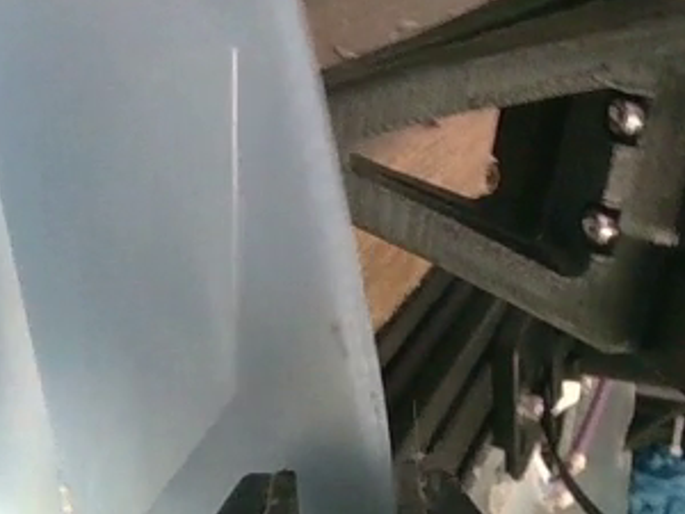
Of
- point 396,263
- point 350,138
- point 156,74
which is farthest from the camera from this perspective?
point 396,263

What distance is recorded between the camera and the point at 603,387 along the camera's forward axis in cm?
58.8

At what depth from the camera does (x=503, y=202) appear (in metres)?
0.190

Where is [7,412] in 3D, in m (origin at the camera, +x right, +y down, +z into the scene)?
(-0.046, 0.021, 0.125)

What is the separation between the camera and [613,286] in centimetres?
16.3

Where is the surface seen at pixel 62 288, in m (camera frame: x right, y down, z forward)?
(-0.037, 0.004, 0.118)

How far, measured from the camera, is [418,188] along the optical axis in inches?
6.65

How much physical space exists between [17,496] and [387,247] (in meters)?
0.138

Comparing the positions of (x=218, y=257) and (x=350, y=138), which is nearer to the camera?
(x=218, y=257)

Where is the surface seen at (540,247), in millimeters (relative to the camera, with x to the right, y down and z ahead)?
(38, -2, 171)

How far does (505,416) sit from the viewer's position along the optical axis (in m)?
0.361

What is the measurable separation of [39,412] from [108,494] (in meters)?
0.015

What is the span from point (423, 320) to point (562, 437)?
0.714ft

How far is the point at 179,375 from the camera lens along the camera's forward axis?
110 millimetres

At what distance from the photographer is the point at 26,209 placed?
11.5cm

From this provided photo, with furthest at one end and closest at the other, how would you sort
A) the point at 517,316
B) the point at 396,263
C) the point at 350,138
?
the point at 517,316 → the point at 396,263 → the point at 350,138

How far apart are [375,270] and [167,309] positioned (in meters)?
0.139

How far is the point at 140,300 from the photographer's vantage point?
11.0cm

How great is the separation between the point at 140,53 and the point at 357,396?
1.67 inches

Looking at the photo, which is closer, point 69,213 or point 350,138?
point 69,213

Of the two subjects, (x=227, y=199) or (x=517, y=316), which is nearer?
(x=227, y=199)

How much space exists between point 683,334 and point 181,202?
4.00 inches

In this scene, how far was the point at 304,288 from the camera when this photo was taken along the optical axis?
93 millimetres
